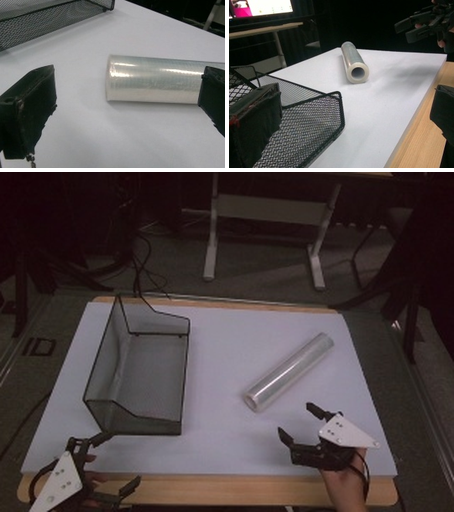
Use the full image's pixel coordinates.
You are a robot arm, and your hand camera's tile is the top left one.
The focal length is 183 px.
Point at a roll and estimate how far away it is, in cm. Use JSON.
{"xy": [158, 78], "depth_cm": 21.7}
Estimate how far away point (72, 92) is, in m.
0.247
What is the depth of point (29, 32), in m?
0.312
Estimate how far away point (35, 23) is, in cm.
31.0
